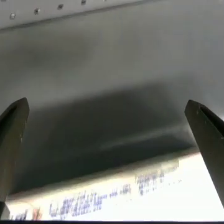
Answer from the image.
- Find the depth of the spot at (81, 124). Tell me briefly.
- Depth: 19.7 centimetres.
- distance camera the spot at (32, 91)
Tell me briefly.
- Looks like 20.0 centimetres.
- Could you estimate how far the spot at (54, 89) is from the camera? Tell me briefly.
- The camera is 20.3 centimetres from the spot at (54, 89).
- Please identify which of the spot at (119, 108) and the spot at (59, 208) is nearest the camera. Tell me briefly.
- The spot at (59, 208), by the look of it.
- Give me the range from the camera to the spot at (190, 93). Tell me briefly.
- Its depth is about 22.0 centimetres.
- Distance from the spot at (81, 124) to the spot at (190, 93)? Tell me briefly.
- ~11.7 centimetres
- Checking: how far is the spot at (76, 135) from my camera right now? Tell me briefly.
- I'd estimate 19.4 centimetres.
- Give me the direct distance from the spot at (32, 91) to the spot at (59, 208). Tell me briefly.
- It comes to 12.1 centimetres.
